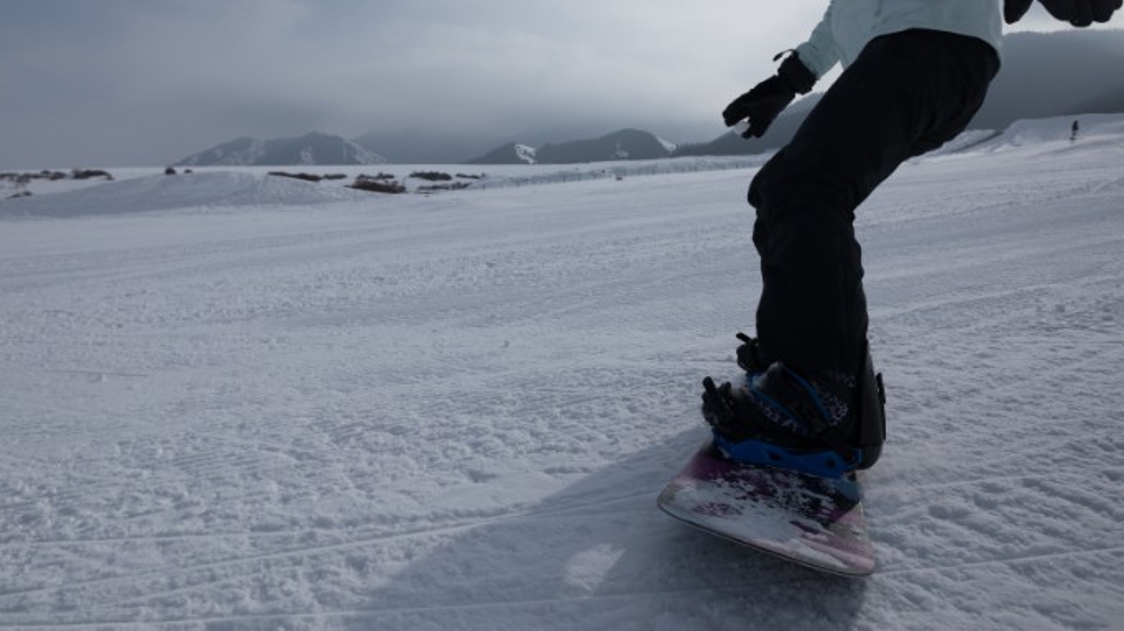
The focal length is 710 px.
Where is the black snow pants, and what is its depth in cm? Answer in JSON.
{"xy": [843, 175], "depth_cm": 110.9}
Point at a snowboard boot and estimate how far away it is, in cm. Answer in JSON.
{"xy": [799, 416], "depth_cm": 110.7}
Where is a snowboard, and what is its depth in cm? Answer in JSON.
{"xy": [774, 511], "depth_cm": 101.7}
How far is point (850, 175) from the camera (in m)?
1.11
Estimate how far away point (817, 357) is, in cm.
109.1
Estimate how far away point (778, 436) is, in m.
1.12
